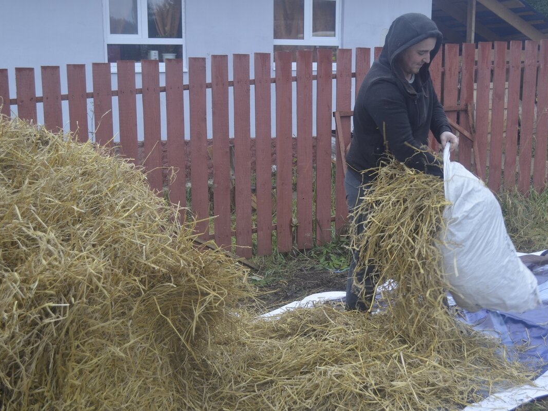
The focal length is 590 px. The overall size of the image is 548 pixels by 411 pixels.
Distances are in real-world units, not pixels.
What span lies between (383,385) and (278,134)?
2.80 metres

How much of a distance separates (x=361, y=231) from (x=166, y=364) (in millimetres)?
1455

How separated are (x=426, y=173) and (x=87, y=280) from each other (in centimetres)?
186

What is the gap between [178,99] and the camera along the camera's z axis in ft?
15.6

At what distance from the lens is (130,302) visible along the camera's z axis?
2244 mm

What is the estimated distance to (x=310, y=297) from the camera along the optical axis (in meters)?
4.16

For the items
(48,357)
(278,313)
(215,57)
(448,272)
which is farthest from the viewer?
(215,57)

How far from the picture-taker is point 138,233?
2275 millimetres

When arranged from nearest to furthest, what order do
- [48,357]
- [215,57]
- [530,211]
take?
[48,357] → [215,57] → [530,211]

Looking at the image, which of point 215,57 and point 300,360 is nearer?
point 300,360

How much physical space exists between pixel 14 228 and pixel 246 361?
56.4 inches

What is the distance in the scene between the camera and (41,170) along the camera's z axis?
237 cm

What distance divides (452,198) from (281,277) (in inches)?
89.0

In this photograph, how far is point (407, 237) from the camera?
115 inches

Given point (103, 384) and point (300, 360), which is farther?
point (300, 360)

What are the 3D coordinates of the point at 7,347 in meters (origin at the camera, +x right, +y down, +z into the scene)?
(-0.83, 0.44, 1.84)

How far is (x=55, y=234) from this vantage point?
2.11 m

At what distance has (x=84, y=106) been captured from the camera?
4513 millimetres

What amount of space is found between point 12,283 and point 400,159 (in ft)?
6.63

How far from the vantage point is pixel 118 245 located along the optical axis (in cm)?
219

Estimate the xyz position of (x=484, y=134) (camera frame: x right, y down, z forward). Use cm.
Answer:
(215, -73, 598)

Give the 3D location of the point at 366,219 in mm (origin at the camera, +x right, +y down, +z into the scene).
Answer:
(519, 78, 3273)

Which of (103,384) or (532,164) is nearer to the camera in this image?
(103,384)
